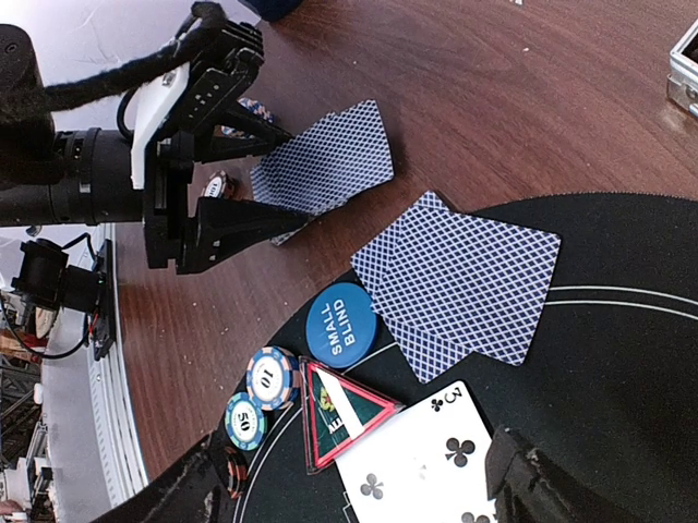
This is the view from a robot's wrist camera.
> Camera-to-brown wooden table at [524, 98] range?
about 18.5cm
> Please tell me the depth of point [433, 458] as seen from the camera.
about 15.4cm
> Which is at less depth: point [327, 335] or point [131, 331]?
point [327, 335]
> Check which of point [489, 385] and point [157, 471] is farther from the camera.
point [157, 471]
